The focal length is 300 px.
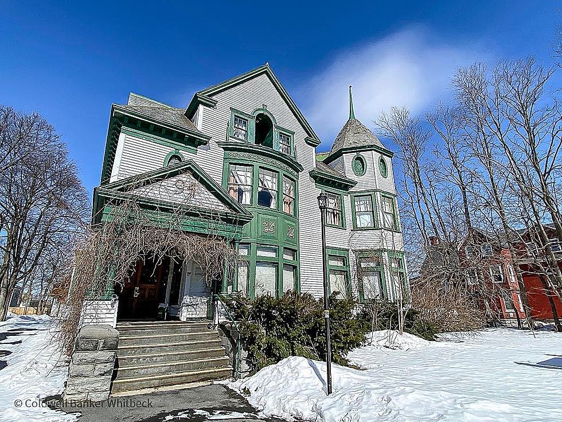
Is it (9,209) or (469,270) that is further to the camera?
(9,209)

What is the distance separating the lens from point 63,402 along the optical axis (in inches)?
217

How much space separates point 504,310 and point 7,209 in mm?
39453

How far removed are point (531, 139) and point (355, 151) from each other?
33.1 ft

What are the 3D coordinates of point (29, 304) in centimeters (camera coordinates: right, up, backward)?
(-3442, -1279, -4072)

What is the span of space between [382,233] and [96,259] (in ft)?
45.3

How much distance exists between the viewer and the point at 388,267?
16.2m

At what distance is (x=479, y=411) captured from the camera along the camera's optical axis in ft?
13.3

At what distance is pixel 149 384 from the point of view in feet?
20.7

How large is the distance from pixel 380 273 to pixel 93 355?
13.9 meters

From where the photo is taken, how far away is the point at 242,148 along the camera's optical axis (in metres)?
13.4

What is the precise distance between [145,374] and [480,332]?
1836 cm

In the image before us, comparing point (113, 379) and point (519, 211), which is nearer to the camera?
point (113, 379)

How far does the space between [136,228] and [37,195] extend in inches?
848

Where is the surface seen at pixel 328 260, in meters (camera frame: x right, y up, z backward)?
(2.53, -2.61, -15.72)

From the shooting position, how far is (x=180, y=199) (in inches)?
382

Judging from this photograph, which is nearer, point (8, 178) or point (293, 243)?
point (293, 243)

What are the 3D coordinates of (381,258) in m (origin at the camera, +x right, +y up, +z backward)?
(5.45, -2.56, -16.20)

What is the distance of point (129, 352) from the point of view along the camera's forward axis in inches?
271

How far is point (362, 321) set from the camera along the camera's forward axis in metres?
13.2

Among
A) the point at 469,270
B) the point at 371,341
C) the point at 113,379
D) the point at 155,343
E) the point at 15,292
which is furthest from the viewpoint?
the point at 15,292

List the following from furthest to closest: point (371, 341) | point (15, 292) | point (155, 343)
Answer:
point (15, 292) > point (371, 341) > point (155, 343)

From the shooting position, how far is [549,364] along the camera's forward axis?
25.6 ft
